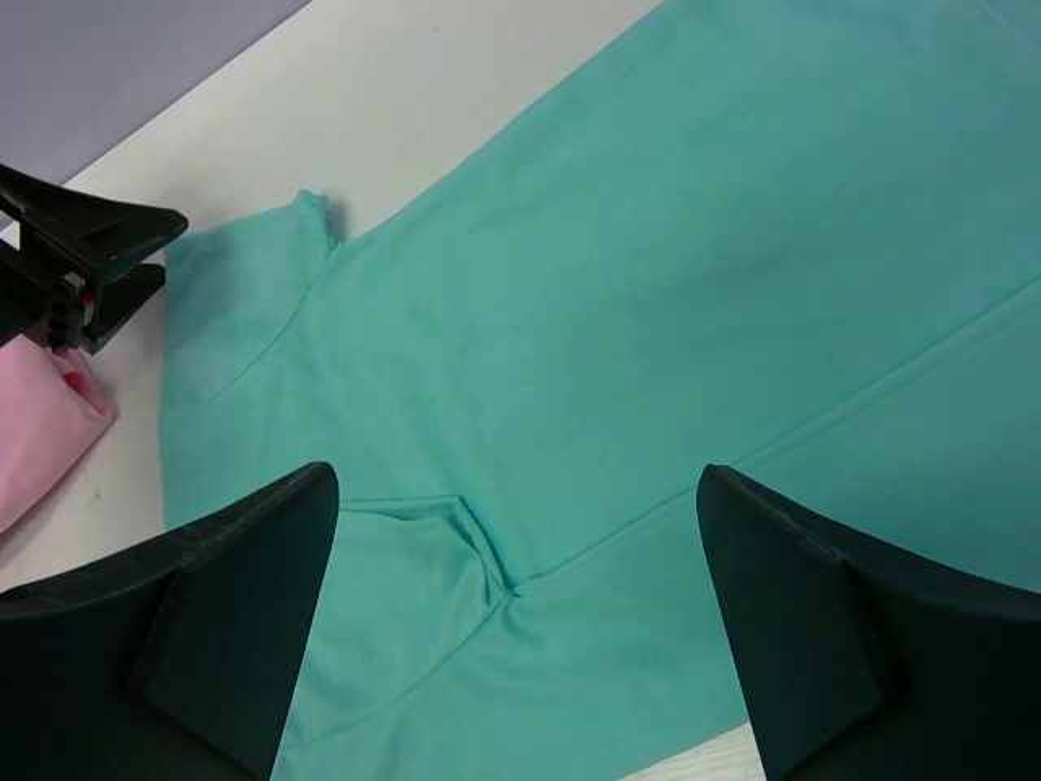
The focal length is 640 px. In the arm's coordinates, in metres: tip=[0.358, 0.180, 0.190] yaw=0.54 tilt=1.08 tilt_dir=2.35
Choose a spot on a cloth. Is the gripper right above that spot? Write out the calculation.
Cloth: at (745, 251)
Spot straight below the gripper: (663, 483)
Error right in the image: about 0.044 m
Error up in the image: about 0.115 m
Image right, in the arm's axes = (cos(yaw), sin(yaw)) = (cos(0.54), sin(0.54)) = (0.858, 0.514)
Image up, in the arm's axes = (-sin(yaw), cos(yaw)) = (-0.514, 0.858)
Move = error right * image right + error up * image up = 0.044 * (0.858, 0.514) + 0.115 * (-0.514, 0.858) = (-0.021, 0.121) m
Goal = tip + move = (0.358, 0.180) + (-0.021, 0.121) = (0.337, 0.301) m
Distance to move = sqrt((-0.021)^2 + 0.121^2) = 0.123 m
Lined up (within 0.02 m)? 0.123 >= 0.02, so no
